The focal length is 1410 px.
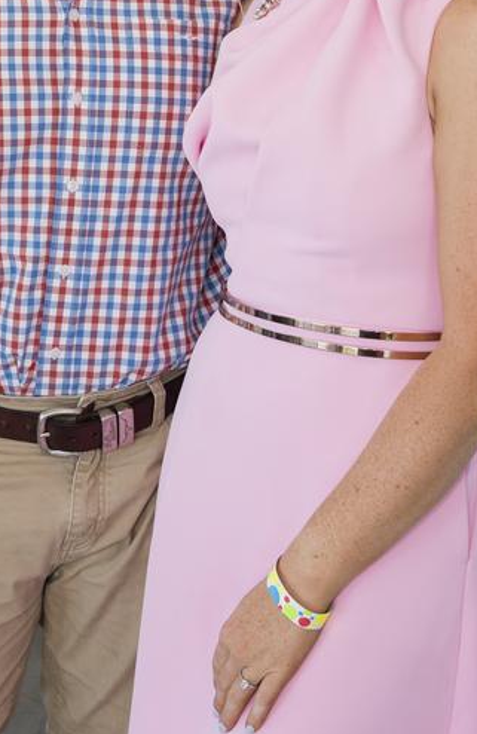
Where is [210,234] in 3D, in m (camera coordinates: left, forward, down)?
(0.03, 1.70, -0.16)

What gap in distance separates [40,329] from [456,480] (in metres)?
0.51

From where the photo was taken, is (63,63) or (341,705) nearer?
(341,705)

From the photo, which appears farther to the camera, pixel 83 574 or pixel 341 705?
pixel 83 574

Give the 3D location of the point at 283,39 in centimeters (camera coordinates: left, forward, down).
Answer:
(-4, 133, -31)

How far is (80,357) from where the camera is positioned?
1585 millimetres

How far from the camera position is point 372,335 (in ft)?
4.24

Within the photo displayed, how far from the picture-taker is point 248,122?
1340 millimetres

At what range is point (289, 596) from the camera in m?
1.27

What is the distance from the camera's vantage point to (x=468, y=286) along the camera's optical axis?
1.18m

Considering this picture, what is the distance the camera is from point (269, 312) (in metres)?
1.35

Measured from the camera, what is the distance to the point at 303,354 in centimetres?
132

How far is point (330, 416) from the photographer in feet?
4.30

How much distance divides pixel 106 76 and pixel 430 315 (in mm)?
492

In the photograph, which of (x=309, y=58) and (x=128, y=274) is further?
(x=128, y=274)

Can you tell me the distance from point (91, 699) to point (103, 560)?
20 centimetres

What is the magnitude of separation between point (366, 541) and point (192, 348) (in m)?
0.50

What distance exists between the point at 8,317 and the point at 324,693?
0.55 metres

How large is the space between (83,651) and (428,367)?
72 centimetres

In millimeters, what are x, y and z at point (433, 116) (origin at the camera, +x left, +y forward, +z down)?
(-168, 1215, -216)

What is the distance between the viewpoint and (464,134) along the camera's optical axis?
3.80 feet
